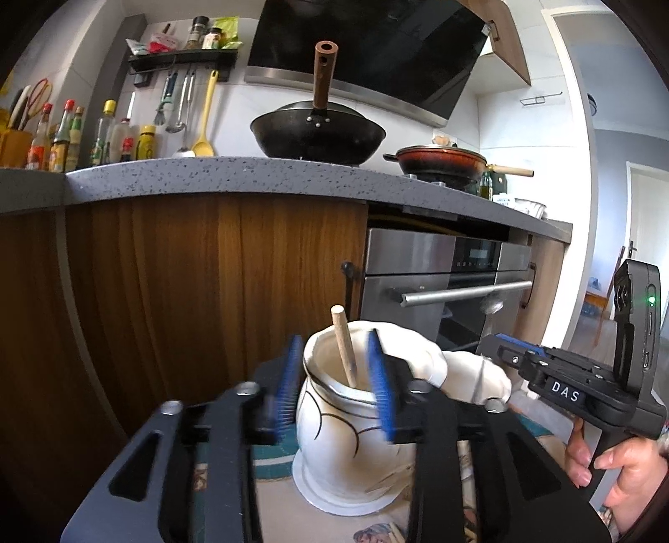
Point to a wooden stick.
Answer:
(344, 345)

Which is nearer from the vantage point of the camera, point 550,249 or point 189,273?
point 189,273

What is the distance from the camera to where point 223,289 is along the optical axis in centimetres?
32.9

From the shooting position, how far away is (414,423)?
0.063 meters

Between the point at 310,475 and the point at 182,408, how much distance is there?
166 mm

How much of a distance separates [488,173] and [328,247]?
973mm

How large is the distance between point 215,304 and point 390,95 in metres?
1.002

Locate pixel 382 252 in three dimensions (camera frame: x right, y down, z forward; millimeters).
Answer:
(78, -38, 412)

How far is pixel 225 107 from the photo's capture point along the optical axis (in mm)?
698

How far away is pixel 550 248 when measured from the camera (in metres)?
0.712

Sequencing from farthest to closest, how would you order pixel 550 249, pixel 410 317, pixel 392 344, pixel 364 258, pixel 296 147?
pixel 550 249
pixel 296 147
pixel 410 317
pixel 364 258
pixel 392 344

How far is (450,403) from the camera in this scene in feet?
0.221

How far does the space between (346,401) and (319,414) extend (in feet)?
0.084

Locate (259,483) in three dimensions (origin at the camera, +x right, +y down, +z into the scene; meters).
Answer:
(-0.067, 0.187, 0.168)

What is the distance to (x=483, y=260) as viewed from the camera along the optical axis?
529 mm

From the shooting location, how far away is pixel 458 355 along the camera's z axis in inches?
8.15

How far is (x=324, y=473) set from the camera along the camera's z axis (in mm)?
130
